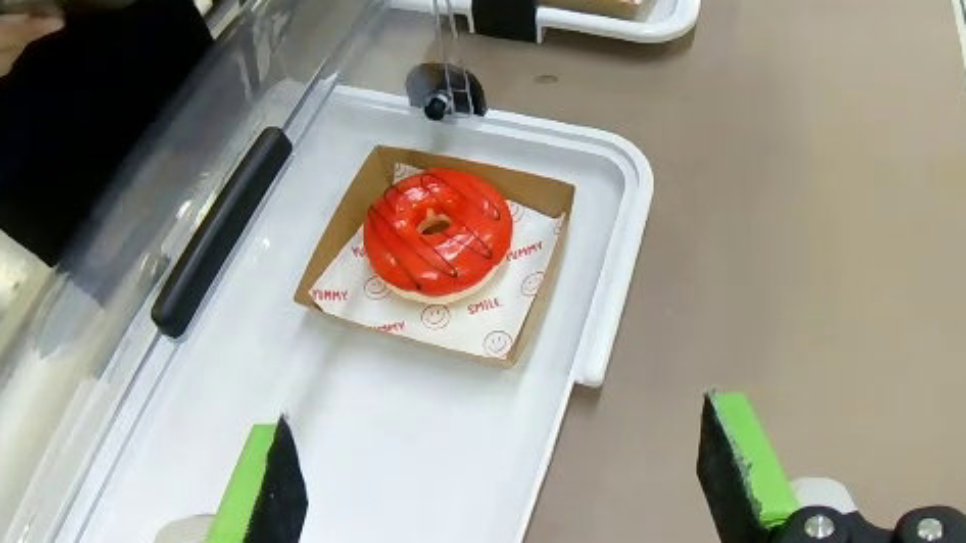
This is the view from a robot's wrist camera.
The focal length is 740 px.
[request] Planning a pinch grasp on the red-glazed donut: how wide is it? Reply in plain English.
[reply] Width-wise, the red-glazed donut comes in at 91 mm.
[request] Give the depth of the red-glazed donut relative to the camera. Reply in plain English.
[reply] The red-glazed donut is at a depth of 459 mm.
